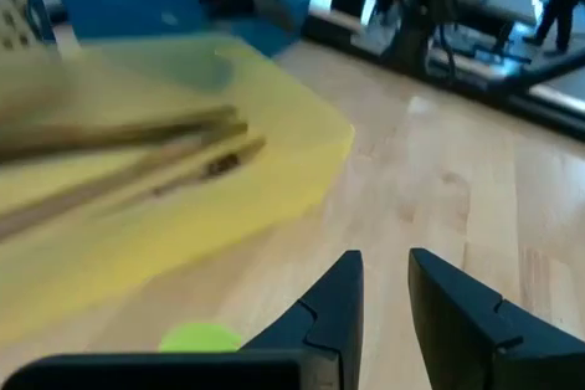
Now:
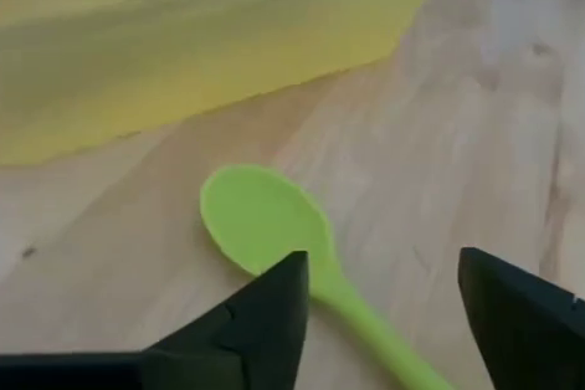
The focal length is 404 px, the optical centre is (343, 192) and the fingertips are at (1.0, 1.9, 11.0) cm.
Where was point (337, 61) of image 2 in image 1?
[272, 216]
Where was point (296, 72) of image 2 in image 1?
[239, 230]
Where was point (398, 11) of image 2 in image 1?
[321, 171]
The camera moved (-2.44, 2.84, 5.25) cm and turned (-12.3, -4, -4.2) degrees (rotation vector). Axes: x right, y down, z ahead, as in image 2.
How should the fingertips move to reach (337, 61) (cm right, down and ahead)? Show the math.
Match in image 1: (272, 216)
Lens distortion: small
Corrected for the turn = (272, 216) rotated by (12.3, 4, 4.2) degrees = (302, 125)
Disparity in y = 125 − 61 = 64 px
Pixels from centre = 125 − 192 = -67 px
Depth = (focal length × move down − pixels from centre × move ahead) / disparity = (404 × 2.84 − (-67) × 5.25) / 64 = (1147.36 − (-351.75)) / 64 = 1499.11 / 64 = 23.4 cm
Right of the camera = (x − centre x) × depth / focal length = (337 − 343) × 23.4 / 404 = -0.3 cm
Down from the camera = (y − centre y) × depth / focal length = (61 − 192) × 23.4 / 404 = -7.6 cm
Offset = (right, down, depth) − fingertips = (-0.3, -7.6, 23.4) − (1.0, 1.9, 11.0) = (-1.3, -9.5, 12.4) cm
Between the fingers? no
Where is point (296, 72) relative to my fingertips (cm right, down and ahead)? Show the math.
Match in image 1: (239, 230)
Lens distortion: small
Corrected for the turn = (239, 230) rotated by (12.3, 4, 4.2) degrees = (269, 136)
Disparity in y = 136 − 72 = 64 px
Pixels from centre = 136 − 192 = -56 px
Depth = (focal length × move down − pixels from centre × move ahead) / disparity = (404 × 2.84 − (-56) × 5.25) / 64 = (1147.36 − (-294)) / 64 = 1441.36 / 64 = 22.5 cm
Right of the camera = (x − centre x) × depth / focal length = (296 − 343) × 22.5 / 404 = -2.6 cm
Down from the camera = (y − centre y) × depth / focal length = (72 − 192) × 22.5 / 404 = -6.7 cm
Offset = (right, down, depth) − fingertips = (-2.6, -6.7, 22.5) − (1.0, 1.9, 11.0) = (-3.6, -8.6, 11.5) cm
Between the fingers? no
